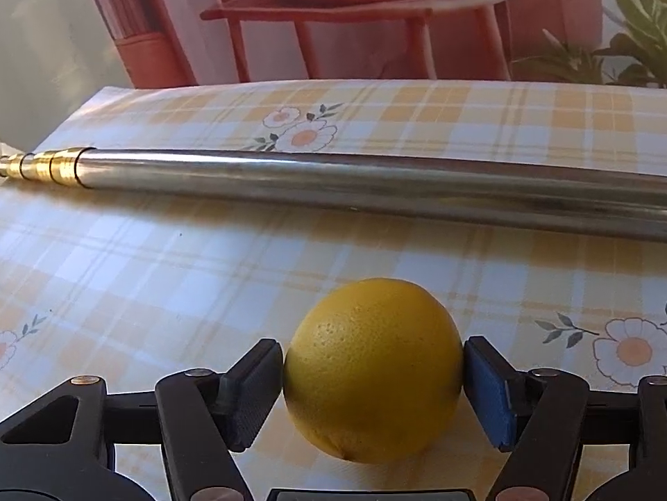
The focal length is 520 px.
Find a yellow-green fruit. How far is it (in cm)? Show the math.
Position in the image: (373, 360)
Edge pixels: (284, 370), (461, 370)
Apparent span = 461 - 284 = 177 px
Actual span ~ 4.4 cm
Depth = focal length * actual span / apparent span = 520 * 4.4 / 177 = 12.9 cm
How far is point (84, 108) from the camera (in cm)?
51.4
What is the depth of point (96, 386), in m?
0.082
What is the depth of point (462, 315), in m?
0.210
